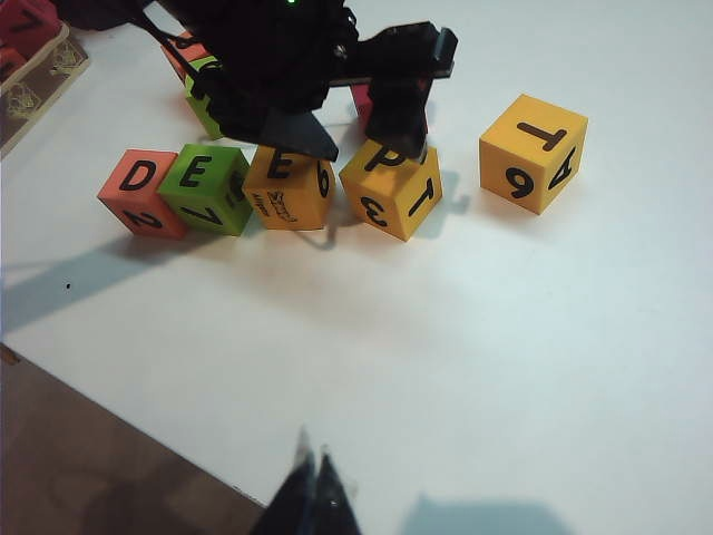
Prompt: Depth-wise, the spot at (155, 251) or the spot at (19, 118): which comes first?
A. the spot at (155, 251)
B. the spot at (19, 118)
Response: A.

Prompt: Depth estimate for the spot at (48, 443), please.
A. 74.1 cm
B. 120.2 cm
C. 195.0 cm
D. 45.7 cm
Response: B.

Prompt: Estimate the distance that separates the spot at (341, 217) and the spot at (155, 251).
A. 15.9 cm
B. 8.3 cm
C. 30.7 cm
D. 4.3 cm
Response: A.

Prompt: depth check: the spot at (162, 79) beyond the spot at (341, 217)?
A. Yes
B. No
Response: A.

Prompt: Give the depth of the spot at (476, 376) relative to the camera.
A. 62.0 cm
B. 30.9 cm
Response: B.

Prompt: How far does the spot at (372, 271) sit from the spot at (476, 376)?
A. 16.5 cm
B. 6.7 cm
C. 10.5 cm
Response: C.

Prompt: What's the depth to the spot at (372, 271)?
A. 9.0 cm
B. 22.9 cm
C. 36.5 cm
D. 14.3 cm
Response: C.

